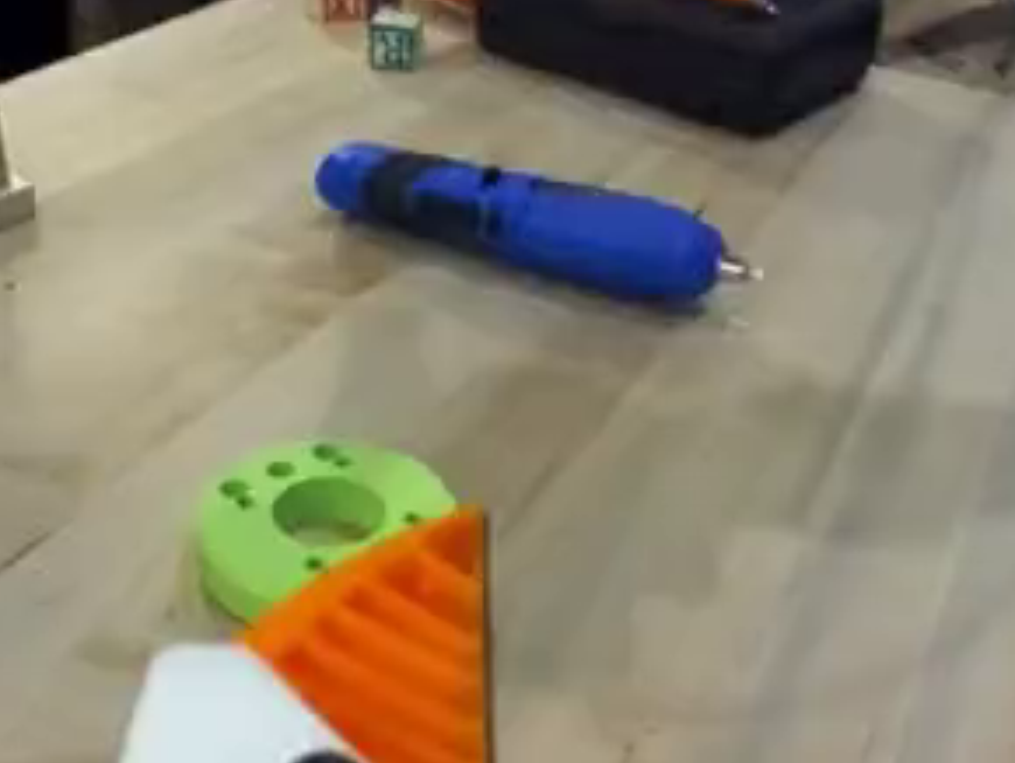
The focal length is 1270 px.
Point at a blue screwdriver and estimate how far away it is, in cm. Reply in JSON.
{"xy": [610, 243], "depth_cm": 57.9}
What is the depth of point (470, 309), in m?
0.584
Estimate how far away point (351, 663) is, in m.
0.154
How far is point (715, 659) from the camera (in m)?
0.409
